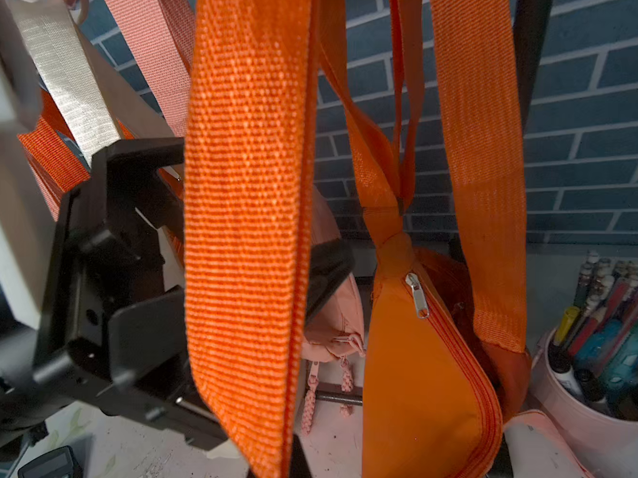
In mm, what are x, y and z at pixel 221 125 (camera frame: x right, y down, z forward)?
(-20, -22, 66)

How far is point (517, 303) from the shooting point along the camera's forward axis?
9.35 inches

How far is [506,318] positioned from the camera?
24.2 cm

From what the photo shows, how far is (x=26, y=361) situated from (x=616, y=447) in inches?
18.80

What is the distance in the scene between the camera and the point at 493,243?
0.22 m

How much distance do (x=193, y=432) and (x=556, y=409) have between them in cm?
36.3

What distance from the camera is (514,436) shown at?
395 millimetres

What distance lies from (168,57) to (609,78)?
0.41 metres

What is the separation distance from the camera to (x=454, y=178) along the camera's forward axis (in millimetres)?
213

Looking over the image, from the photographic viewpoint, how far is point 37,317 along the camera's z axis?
104 mm

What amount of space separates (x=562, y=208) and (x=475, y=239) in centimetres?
35.4

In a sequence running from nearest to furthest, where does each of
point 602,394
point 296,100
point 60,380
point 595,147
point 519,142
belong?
point 296,100, point 60,380, point 519,142, point 602,394, point 595,147

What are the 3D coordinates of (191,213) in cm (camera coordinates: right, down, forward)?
(-2.8, -0.5, 6.8)

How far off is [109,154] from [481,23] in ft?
0.59

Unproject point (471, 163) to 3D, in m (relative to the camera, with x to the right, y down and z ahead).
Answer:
(0.084, -0.039, 0.202)

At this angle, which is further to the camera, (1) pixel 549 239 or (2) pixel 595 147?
(1) pixel 549 239

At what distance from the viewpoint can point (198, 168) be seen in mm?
68

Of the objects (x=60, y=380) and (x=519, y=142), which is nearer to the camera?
(x=60, y=380)

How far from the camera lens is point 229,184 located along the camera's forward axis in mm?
67

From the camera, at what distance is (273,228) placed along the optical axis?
0.07 m

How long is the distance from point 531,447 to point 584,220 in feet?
0.96

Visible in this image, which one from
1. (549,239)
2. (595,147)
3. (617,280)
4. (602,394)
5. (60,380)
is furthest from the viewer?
(549,239)
